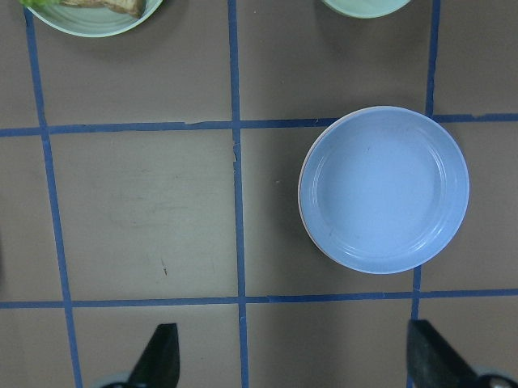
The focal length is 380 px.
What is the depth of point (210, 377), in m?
0.549
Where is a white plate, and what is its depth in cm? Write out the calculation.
Position in the image: (384, 183)
Endpoints: (299, 190), (468, 190)
Size in pixels = 468 - 299 = 169 px
True size ≈ 20.9 cm
Distance from the camera = focal length * true size / size in pixels = 380 * 20.9 / 169 = 47.0 cm
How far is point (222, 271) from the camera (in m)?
0.516
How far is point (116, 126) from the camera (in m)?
0.474
